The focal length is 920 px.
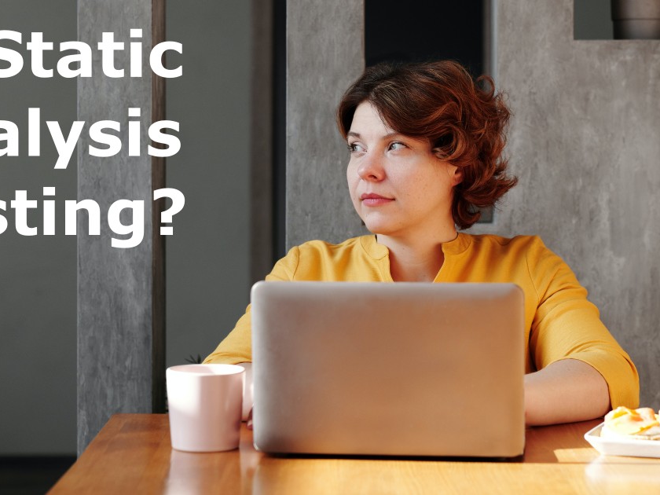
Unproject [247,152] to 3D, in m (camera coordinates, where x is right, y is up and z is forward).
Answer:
(-0.43, 0.50, 4.82)

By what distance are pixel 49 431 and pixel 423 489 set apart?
4033 mm

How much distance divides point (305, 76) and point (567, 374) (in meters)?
1.20

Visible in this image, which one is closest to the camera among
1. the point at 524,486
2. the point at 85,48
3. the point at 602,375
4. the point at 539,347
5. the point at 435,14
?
the point at 524,486

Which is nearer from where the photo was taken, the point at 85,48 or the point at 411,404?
the point at 411,404

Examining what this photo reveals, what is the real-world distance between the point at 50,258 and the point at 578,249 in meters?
3.14

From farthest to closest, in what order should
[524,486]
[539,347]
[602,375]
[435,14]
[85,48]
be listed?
[435,14], [85,48], [539,347], [602,375], [524,486]

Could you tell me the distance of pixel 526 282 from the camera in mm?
1934

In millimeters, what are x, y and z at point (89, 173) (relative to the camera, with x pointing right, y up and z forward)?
(-607, 188, 2332)

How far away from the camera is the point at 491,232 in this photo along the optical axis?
245cm

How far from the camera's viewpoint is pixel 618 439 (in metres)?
1.22

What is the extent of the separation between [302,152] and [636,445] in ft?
4.57

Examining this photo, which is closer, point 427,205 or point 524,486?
point 524,486

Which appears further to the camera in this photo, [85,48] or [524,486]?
[85,48]

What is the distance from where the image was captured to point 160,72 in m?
2.40

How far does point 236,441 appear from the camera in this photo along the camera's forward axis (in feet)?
4.15

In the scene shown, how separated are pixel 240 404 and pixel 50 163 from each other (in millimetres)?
3759

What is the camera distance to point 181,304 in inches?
192

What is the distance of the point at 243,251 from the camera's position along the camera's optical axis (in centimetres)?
489

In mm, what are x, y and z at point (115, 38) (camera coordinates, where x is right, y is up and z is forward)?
(-540, 528, 2329)

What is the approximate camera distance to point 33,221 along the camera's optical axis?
484 cm

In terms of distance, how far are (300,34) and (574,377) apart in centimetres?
128

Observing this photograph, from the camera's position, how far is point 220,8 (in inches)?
190
